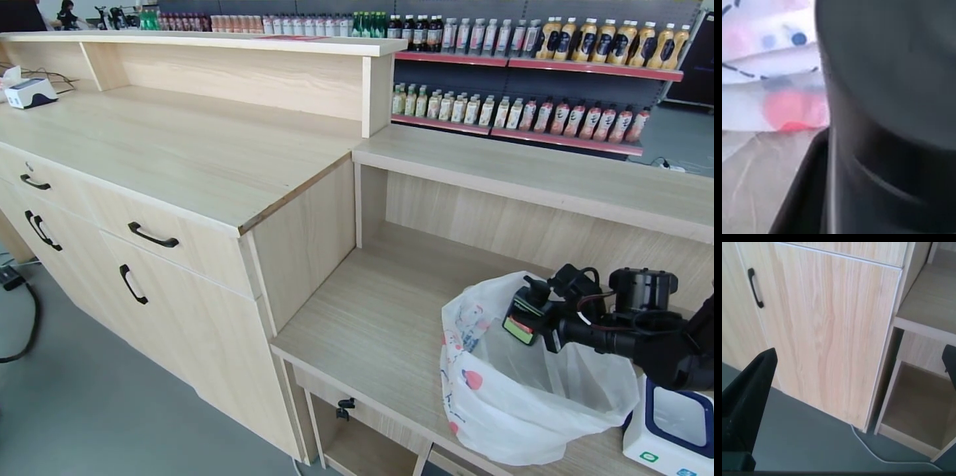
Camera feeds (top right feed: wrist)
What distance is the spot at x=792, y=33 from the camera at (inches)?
Around 6.9 inches.
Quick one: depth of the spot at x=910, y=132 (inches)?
The spot at x=910, y=132 sits about 1.7 inches away.
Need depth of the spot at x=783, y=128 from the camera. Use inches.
I'd estimate 6.9 inches.
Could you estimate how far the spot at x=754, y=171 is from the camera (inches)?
Maybe 6.6 inches.
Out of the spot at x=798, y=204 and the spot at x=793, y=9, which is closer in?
The spot at x=798, y=204 is closer.
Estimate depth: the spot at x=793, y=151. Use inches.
Roughly 6.7 inches.
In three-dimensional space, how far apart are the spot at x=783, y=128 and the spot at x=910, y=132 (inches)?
5.3 inches or so.
